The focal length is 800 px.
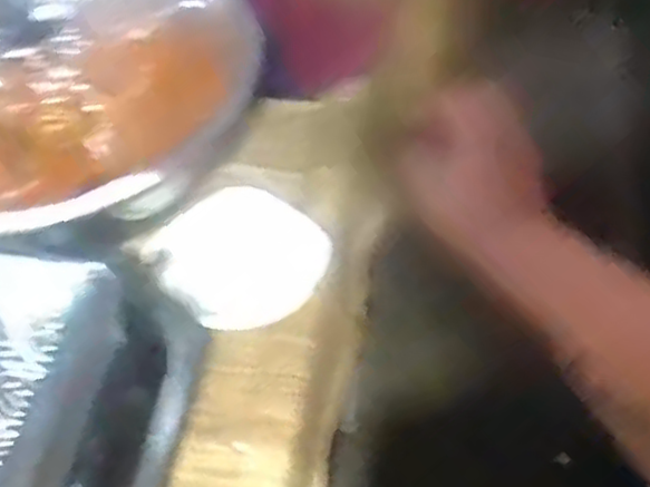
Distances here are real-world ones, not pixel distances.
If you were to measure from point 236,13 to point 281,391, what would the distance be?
309mm

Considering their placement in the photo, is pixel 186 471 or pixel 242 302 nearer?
pixel 186 471

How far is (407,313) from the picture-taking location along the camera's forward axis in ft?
4.190

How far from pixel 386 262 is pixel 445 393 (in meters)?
0.236

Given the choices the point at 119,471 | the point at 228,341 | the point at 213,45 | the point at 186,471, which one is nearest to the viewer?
the point at 119,471

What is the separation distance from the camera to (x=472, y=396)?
1.273m

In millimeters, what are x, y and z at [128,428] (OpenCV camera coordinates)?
(-113, 106, 451)

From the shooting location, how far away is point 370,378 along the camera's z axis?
133.6 centimetres

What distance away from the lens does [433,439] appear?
1320mm

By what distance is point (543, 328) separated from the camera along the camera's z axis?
505mm

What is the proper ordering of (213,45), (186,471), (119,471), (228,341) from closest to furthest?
(119,471) → (186,471) → (228,341) → (213,45)

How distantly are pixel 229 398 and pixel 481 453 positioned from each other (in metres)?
0.875

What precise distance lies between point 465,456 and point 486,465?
34 mm

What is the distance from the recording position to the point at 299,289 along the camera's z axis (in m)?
0.543

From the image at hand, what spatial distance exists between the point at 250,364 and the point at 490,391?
2.648 feet

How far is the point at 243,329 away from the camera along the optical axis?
0.532 m

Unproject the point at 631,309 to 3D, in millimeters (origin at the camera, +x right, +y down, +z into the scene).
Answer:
(163, 35, 449)

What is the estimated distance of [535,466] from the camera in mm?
1258

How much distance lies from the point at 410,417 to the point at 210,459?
884 mm

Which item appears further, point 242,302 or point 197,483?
point 242,302

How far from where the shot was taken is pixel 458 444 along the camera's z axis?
4.279ft

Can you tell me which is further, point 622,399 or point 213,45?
point 213,45

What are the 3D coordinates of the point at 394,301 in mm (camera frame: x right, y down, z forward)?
(107, 91, 1277)
